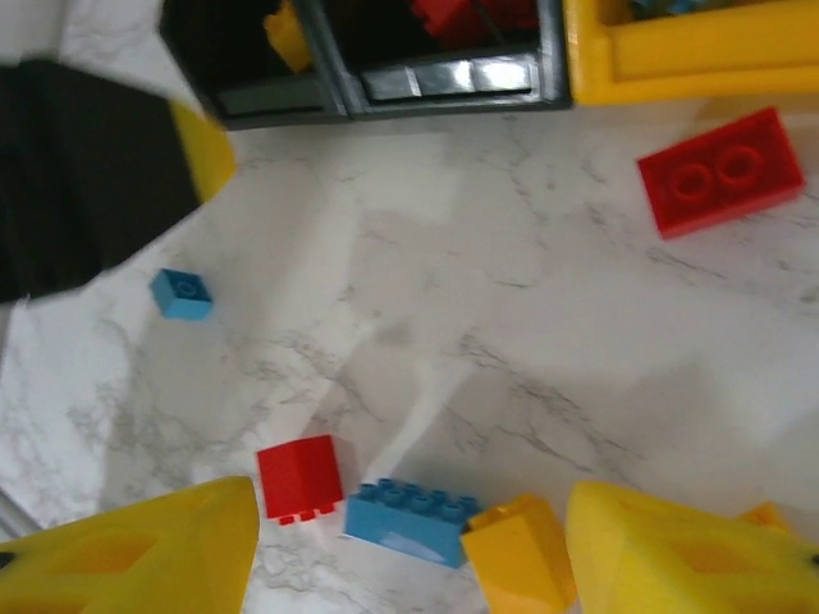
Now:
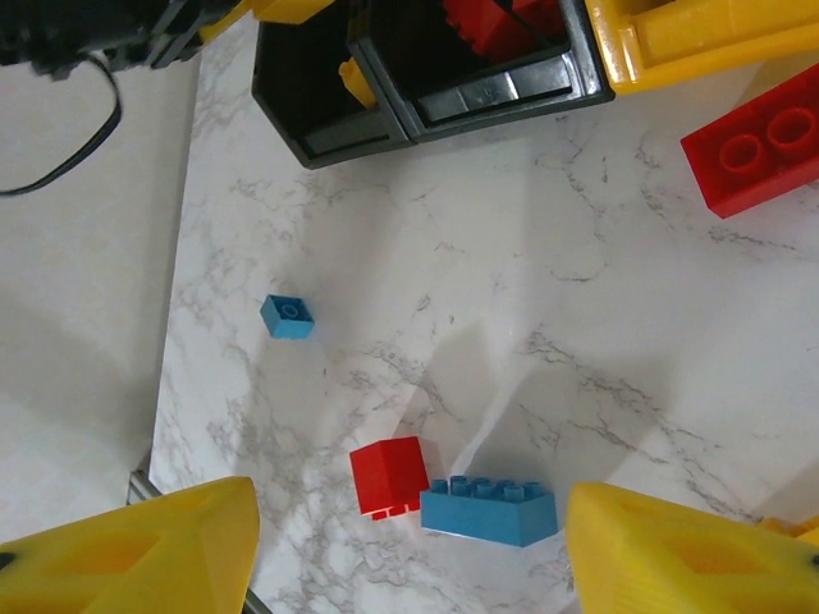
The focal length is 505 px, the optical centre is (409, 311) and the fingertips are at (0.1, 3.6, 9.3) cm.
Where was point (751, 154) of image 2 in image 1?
[699, 184]
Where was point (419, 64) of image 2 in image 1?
[364, 33]
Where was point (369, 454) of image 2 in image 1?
[279, 454]
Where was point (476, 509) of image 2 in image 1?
[409, 523]
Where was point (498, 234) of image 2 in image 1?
[434, 229]
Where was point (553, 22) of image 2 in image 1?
[516, 17]
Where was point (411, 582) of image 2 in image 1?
[316, 587]
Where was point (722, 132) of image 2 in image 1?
[675, 159]
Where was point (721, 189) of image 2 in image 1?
[670, 213]
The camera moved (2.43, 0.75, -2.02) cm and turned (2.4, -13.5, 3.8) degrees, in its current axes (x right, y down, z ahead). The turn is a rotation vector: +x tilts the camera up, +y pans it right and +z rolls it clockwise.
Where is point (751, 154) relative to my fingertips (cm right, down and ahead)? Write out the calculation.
Same point in image 1: (699, 184)
Lens distortion: small
With the camera's turn undone = (699, 184) rotated by (-2.4, 13.5, -3.8) degrees = (870, 158)
Shift in x = 870 − 751 = 119 px
Pixels from centre = 870 − 409 = 461 px
Depth = (focal length × move right − pixels from centre × move ahead) ÷ shift = (505 × 2.43 − 461 × (-2.02)) ÷ 119 = (1227.15 − (-931.22)) ÷ 119 = 2158.37 ÷ 119 = 18.1 cm
Right of the camera ≈ 12.4 cm
Down from the camera ≈ -5.7 cm
From the fingertips = (right, down, depth) − fingertips = (12.4, -5.7, 18.1) − (0.1, 3.6, 9.3) = (12.3, -9.3, 8.8) cm
If I closed now, would that point be between the fingertips? no
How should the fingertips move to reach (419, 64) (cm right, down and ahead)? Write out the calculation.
Same point in image 1: (364, 33)
Lens distortion: small
With the camera's turn undone = (364, 33) rotated by (-2.4, 13.5, -3.8) degrees = (466, 59)
Shift in x = 466 − 419 = 47 px
Pixels from centre = 466 − 409 = 57 px
Depth = (focal length × move right − pixels from centre × move ahead) ÷ shift = (505 × 2.43 − 57 × (-2.02)) ÷ 47 = (1227.15 − (-115.14)) ÷ 47 = 1342.29 ÷ 47 = 28.6 cm
Right of the camera = (x − centre x) × depth ÷ focal length = (419 − 409) × 28.6 ÷ 505 = 0.6 cm
Down from the camera = (y − centre y) × depth ÷ focal length = (64 − 311) × 28.6 ÷ 505 = -14.0 cm
From the fingertips = (right, down, depth) − fingertips = (0.6, -14.0, 28.6) − (0.1, 3.6, 9.3) = (0.5, -17.6, 19.3) cm
If I closed now, would that point be between the fingertips? no
